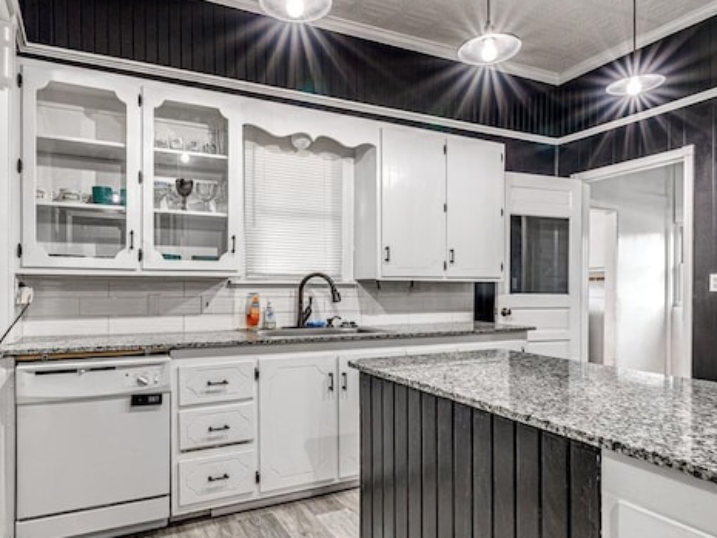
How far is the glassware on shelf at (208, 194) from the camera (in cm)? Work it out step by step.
Endpoints: (206, 180), (207, 211)
True size ≈ 18.1 cm
Size in pixels = √((207 - 206)² + (211 - 180)²) = 31 px
Focal length ≈ 530 px
Depth = focal length × true size / size in pixels = 530 × 18.1 / 31 = 309.5 cm
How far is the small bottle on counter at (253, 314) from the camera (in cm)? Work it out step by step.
Endpoints: (255, 293), (251, 330)
True size ≈ 23.3 cm
Size in pixels = √((255 - 251)² + (330 - 293)²) = 37 px
Depth = focal length × true size / size in pixels = 530 × 23.3 / 37 = 333.8 cm
